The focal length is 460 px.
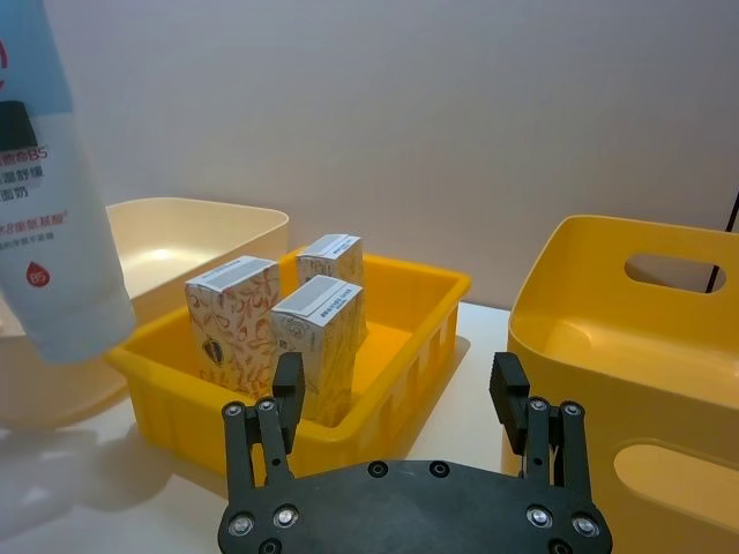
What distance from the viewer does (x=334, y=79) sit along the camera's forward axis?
1.612 ft

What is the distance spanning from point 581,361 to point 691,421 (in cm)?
25.5

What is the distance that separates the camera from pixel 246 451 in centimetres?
13.5

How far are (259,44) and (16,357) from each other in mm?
397

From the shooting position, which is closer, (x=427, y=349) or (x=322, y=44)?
(x=427, y=349)

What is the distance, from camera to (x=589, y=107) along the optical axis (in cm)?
41.2

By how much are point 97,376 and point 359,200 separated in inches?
12.66

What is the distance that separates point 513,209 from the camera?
1.545 ft

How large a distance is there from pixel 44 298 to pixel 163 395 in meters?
0.082

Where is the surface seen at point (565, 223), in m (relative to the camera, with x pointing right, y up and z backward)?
(0.179, 0.050, -0.418)

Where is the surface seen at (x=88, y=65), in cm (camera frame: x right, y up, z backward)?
(-39.2, 29.4, -62.2)

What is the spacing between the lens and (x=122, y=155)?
659mm

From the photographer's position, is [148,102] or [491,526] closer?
[491,526]

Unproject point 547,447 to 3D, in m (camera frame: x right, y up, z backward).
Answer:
(0.053, -0.051, -0.135)

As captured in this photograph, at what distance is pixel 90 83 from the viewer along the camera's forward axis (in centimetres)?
63.1

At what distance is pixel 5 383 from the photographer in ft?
0.988

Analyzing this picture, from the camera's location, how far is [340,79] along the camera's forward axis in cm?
48.9

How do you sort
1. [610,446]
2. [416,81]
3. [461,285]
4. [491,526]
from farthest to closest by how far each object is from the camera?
[416,81]
[461,285]
[610,446]
[491,526]

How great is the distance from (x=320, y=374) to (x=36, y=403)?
208 mm

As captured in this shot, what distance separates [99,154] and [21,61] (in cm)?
56.7

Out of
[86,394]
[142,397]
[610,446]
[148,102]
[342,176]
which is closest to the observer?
[610,446]

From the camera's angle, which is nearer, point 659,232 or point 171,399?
point 171,399

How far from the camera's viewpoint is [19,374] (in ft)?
0.978
